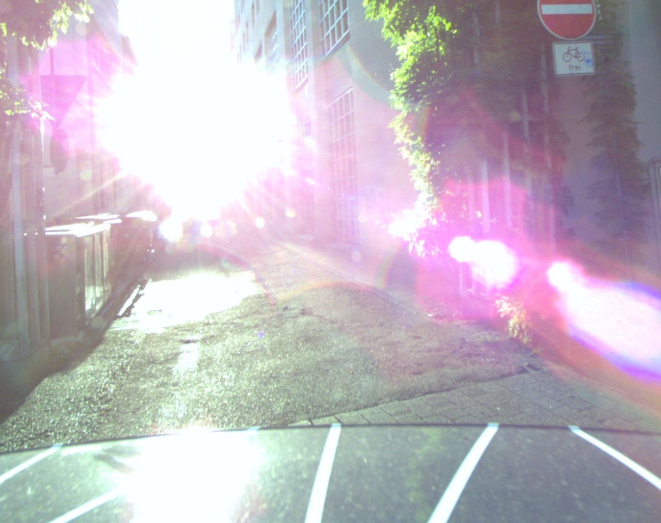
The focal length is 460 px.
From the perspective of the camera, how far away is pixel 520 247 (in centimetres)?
495

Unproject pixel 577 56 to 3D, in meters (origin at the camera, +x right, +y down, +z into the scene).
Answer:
(2.23, -1.83, 3.90)

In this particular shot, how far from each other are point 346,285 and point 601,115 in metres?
5.45

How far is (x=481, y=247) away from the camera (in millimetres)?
5001

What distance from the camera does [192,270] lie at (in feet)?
40.6

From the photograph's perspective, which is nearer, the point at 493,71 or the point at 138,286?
the point at 493,71

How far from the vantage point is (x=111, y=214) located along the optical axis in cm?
1493

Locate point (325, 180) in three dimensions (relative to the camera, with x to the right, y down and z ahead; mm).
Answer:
(-110, -2677, 14944)

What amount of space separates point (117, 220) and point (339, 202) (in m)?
6.23

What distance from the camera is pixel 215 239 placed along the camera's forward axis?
22.2 m

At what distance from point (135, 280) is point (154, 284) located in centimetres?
47

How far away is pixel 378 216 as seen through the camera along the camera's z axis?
404 inches

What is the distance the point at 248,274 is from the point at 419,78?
22.8 feet

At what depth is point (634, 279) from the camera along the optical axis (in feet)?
14.2

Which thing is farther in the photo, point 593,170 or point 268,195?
point 268,195

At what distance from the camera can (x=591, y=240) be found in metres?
4.69

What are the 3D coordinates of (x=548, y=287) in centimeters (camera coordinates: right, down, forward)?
(208, 22, 445)

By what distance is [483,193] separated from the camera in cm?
483

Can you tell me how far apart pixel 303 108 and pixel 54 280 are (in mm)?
13878

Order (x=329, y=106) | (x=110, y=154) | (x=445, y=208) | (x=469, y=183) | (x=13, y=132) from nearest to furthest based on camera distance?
(x=13, y=132) < (x=469, y=183) < (x=445, y=208) < (x=110, y=154) < (x=329, y=106)

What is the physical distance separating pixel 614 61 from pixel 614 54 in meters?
0.06

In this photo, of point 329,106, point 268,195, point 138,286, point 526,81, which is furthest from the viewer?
point 268,195

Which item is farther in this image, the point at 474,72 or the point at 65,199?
the point at 65,199
